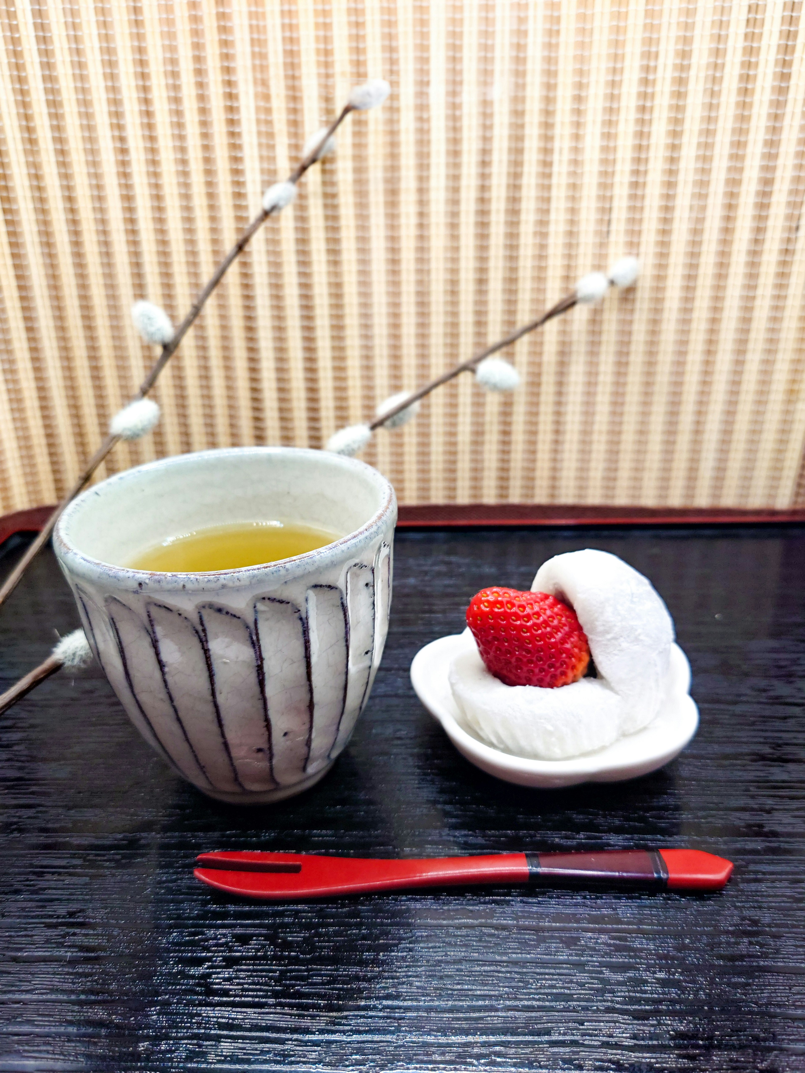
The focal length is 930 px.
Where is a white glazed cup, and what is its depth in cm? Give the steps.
Pixel: (237, 628)
Edge pixels: (199, 454), (282, 795)
Size in the image = √((282 − 199)² + (795 − 454)²) = 351 px
True size ≈ 9.1 cm
Distance from the camera = focal length × true size ÷ size in the image = 930 × 9.1 ÷ 351 = 24.1 cm
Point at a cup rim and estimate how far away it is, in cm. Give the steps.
Pixel: (230, 574)
Edge pixels: (56, 552), (394, 503)
Size in the image = √((394 − 56)² + (552 − 503)²) = 342 px
True size ≈ 8.3 cm
Distance from the camera = focal length × true size ÷ size in the image = 930 × 8.3 ÷ 342 = 22.6 cm
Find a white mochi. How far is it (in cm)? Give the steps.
Pixel: (617, 626)
Edge pixels: (577, 553), (658, 709)
Size in the image = √((658 − 577)² + (709 − 553)²) = 176 px
True size ≈ 5.2 cm
Distance from the camera = focal length × true size ÷ size in the image = 930 × 5.2 ÷ 176 = 27.5 cm
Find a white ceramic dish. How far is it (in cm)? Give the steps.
Pixel: (559, 770)
Edge pixels: (422, 702), (684, 747)
Size in the image = √((684 − 422)² + (747 − 702)²) = 266 px
True size ≈ 7.6 cm
Distance from the camera = focal length × true size ÷ size in the image = 930 × 7.6 ÷ 266 = 26.6 cm
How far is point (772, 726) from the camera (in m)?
0.300
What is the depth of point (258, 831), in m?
0.260
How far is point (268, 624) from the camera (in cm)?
22.8
